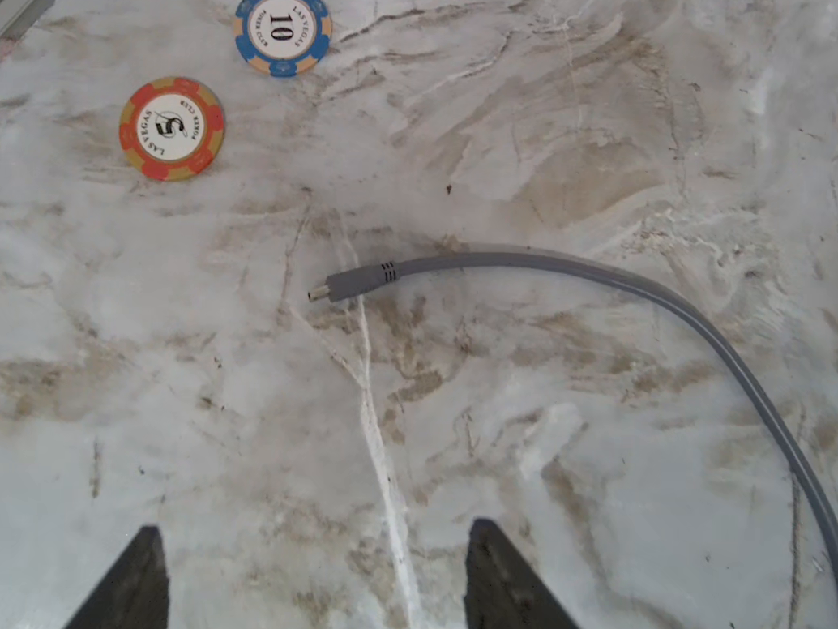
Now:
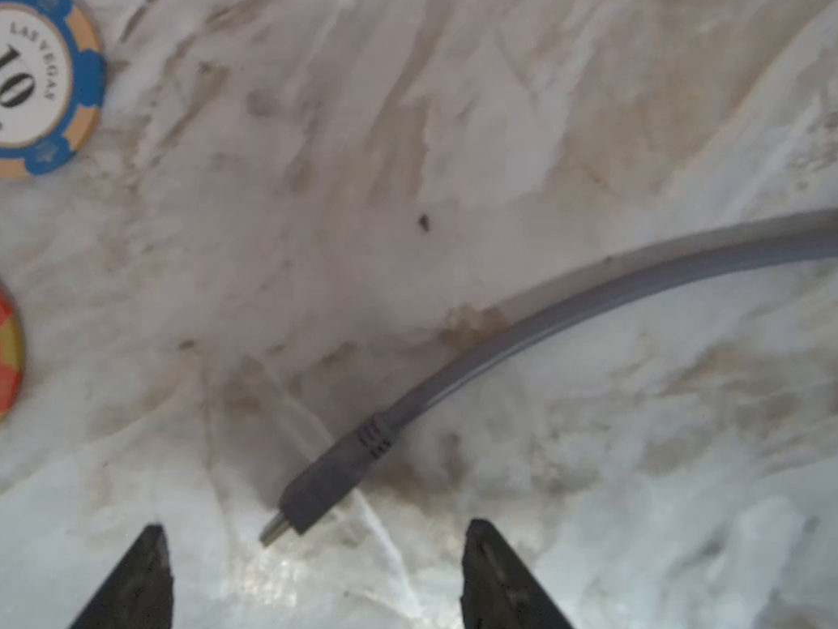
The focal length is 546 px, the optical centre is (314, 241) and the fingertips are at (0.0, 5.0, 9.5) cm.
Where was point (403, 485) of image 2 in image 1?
[387, 312]
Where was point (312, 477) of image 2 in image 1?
[347, 275]
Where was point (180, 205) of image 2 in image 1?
[334, 123]
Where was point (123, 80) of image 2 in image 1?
[333, 57]
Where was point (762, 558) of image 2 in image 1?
[555, 435]
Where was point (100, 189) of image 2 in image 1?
[298, 97]
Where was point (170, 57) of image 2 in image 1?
[360, 59]
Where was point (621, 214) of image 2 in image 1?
[540, 230]
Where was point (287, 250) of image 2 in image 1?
[377, 170]
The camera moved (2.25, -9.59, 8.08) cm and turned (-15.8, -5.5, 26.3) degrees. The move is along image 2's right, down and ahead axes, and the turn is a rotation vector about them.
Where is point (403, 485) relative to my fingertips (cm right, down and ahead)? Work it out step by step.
In image 1: (387, 312)
Lens distortion: small
Corrected for the turn = (387, 312) rotated by (15.8, 5.5, -26.3) degrees = (431, 112)
Shift in y = 112 - 485 = -373 px
Pixels from centre = 112 - 241 = -129 px
Depth = (focal length * move down - pixels from centre * move ahead) / shift = (546 * (-9.59) - (-129) * 8.08) / (-373) = (-5236.14 - (-1042.32)) / (-373) = -4193.82 / (-373) = 11.2 cm
Right of the camera ~ 1.9 cm
Down from the camera ~ 4.7 cm
From the fingertips = (right, down, depth) - fingertips = (1.9, 4.7, 11.2) - (0.0, 5.0, 9.5) = (1.9, -0.3, 1.7) cm
Between the fingers? no
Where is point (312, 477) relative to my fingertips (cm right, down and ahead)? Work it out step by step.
In image 1: (347, 275)
Lens distortion: small
Corrected for the turn = (347, 275) rotated by (15.8, 5.5, -26.3) degrees = (377, 96)
Shift in y = 96 - 477 = -381 px
Pixels from centre = 96 - 241 = -145 px
Depth = (focal length * move down - pixels from centre * move ahead) / shift = (546 * (-9.59) - (-145) * 8.08) / (-381) = (-5236.14 - (-1171.6)) / (-381) = -4064.54 / (-381) = 10.7 cm
Right of the camera ~ 0.0 cm
Down from the camera ~ 4.3 cm
From the fingertips = (right, down, depth) - fingertips = (0.0, 4.3, 10.7) - (0.0, 5.0, 9.5) = (0.0, -0.7, 1.2) cm
Between the fingers? maybe
